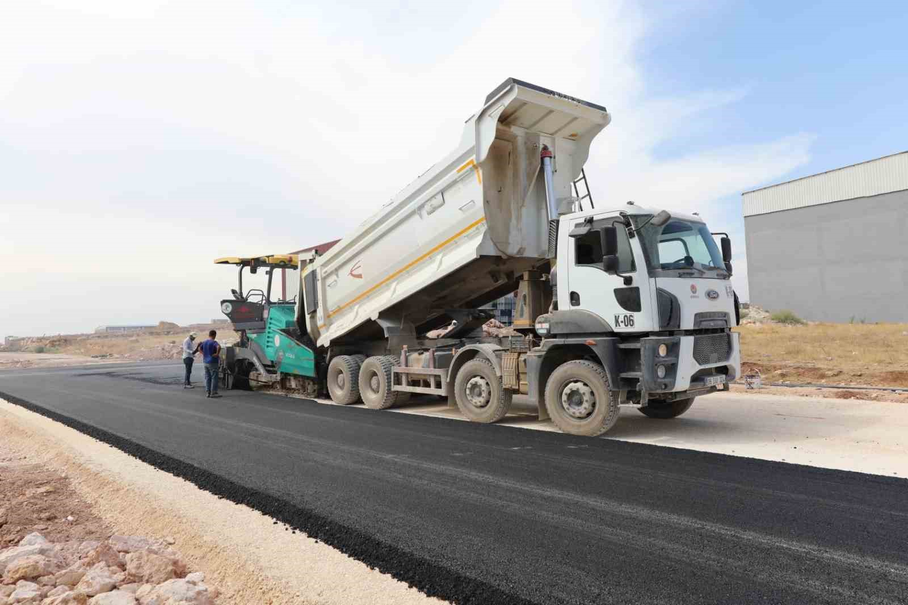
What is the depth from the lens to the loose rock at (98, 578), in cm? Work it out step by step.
Opposite edges: (110, 568), (86, 595)
Real size parallel to the image plane ≈ 18.2 cm
Size in pixels = sqrt((110 - 86)^2 + (595 - 568)^2) = 36 px
Focal length ≈ 600 px
Depth = focal length * real size / size in pixels = 600 * 18.2 / 36 = 303.3 cm
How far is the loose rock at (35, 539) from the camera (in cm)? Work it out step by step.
Opposite edges: (18, 544), (48, 542)
Real size parallel to the image plane ≈ 18.2 cm
Size in pixels = sqrt((48 - 18)^2 + (544 - 542)^2) = 30 px
Depth = focal length * real size / size in pixels = 600 * 18.2 / 30 = 364.0 cm
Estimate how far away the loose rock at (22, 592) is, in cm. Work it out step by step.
Opposite edges: (9, 595), (43, 594)
Real size parallel to the image plane ≈ 16.1 cm
Size in pixels = sqrt((43 - 9)^2 + (595 - 594)^2) = 34 px
Depth = focal length * real size / size in pixels = 600 * 16.1 / 34 = 284.1 cm
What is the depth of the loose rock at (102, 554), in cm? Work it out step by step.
Opposite edges: (83, 556), (119, 558)
Real size parallel to the image plane ≈ 19.7 cm
Size in pixels = sqrt((119 - 83)^2 + (558 - 556)^2) = 36 px
Depth = focal length * real size / size in pixels = 600 * 19.7 / 36 = 328.3 cm
